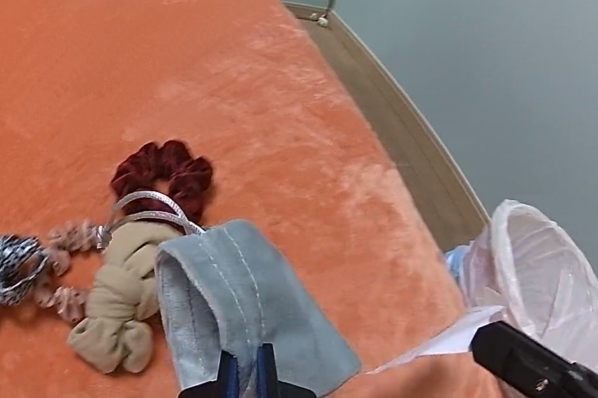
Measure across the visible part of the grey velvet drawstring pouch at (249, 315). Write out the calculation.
True size: about 5.6 cm
Endpoints: (167, 338), (312, 299)
Apparent size = sqrt((312 - 167)^2 + (338 - 299)^2) = 150 px
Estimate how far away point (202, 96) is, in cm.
39.3
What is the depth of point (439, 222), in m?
1.14
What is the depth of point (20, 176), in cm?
28.6
